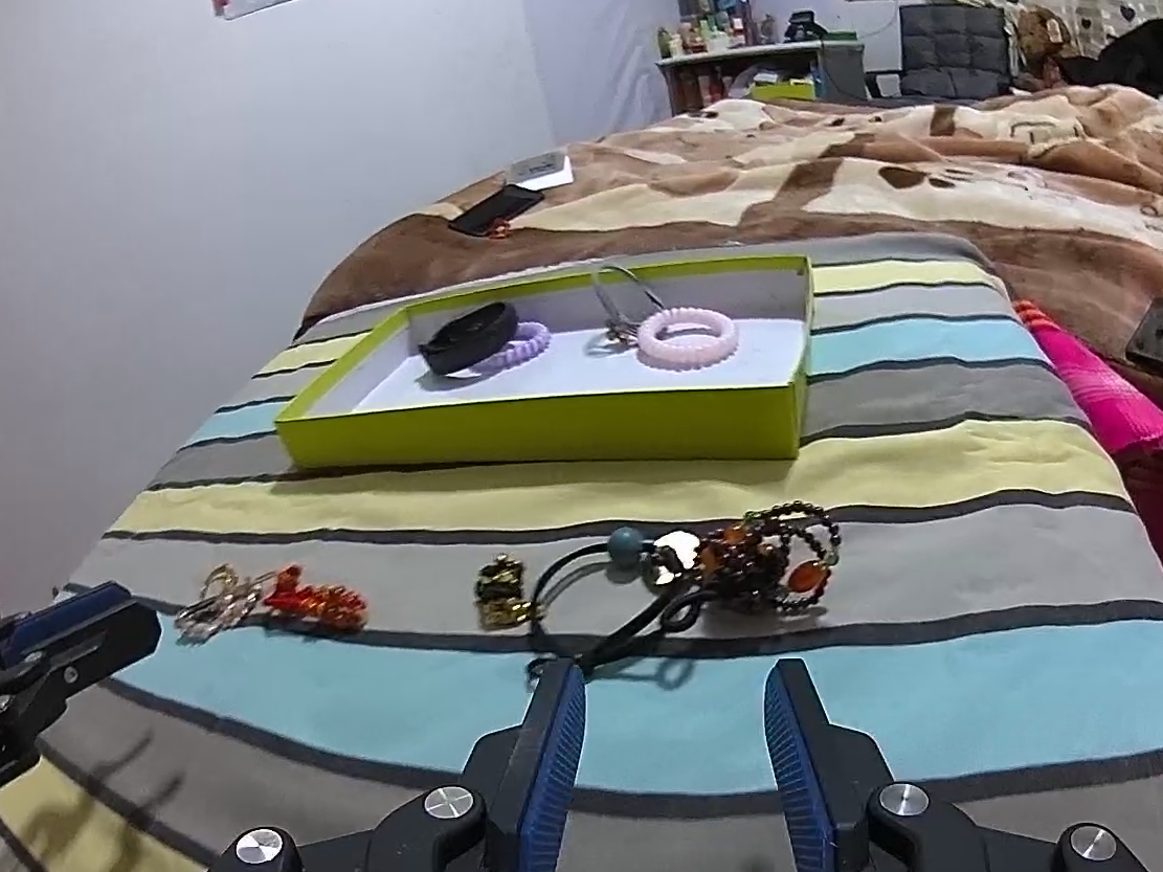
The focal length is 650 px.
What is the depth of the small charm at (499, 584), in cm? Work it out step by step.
Real size: about 2.4 cm
Edge pixels: (494, 558), (508, 627)
Apparent size = sqrt((508 - 494)^2 + (627 - 558)^2) = 70 px
Depth = focal length * real size / apparent size = 650 * 2.4 / 70 = 22.3 cm
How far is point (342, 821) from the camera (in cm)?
15.5
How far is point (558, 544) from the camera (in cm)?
23.3
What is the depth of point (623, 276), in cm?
36.6
